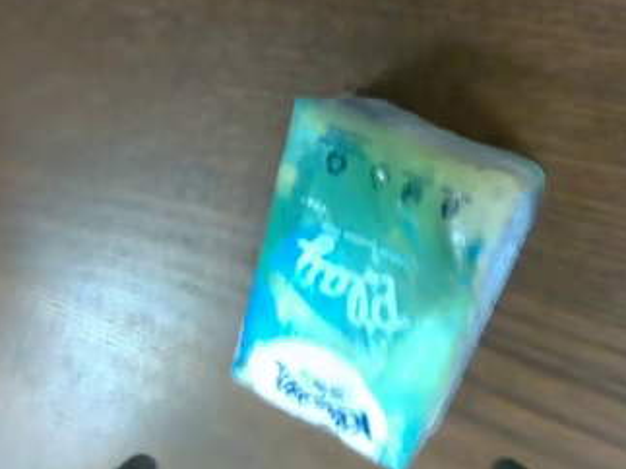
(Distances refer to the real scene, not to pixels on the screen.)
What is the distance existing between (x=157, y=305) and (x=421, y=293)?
0.374 ft

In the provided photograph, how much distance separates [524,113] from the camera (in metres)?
0.138

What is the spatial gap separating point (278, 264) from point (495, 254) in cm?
4.3

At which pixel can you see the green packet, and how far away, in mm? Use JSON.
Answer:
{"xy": [384, 281], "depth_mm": 116}

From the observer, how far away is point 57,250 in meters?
0.220

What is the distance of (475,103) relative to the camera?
5.60 inches

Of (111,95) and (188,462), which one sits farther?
(188,462)

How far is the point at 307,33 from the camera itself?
15.7 cm

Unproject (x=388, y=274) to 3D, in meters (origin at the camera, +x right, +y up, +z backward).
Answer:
(0.014, -0.007, -0.116)

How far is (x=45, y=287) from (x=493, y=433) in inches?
6.37

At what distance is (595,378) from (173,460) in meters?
0.144

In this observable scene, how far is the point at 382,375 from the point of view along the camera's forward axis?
0.120 m

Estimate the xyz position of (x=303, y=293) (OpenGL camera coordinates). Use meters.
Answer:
(-0.002, -0.012, -0.126)

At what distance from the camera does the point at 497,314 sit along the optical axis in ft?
0.494

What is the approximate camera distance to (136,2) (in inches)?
7.07

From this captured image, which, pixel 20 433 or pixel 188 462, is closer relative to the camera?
pixel 188 462

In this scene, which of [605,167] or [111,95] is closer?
[605,167]

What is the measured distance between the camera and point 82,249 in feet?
0.700
